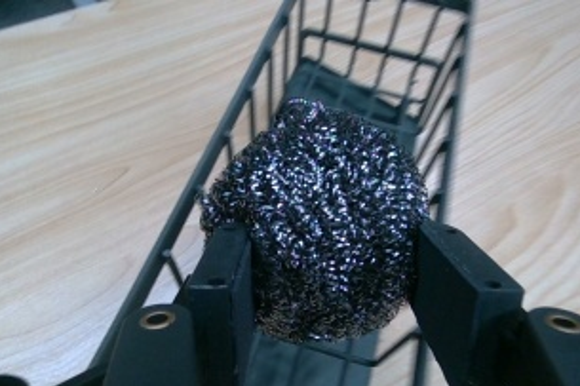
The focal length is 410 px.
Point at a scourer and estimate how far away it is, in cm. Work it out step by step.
Position in the image: (320, 185)
Opposite edges: (240, 152), (401, 303)
Span in pixels = √((401 - 240)² + (303 - 152)²) = 221 px
Actual span ≈ 5.2 cm
Distance = focal length · actual span / span in pixels = 410 · 5.2 / 221 = 9.6 cm
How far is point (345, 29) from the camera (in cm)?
35.3
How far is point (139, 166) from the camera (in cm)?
26.8
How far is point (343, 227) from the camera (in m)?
0.091
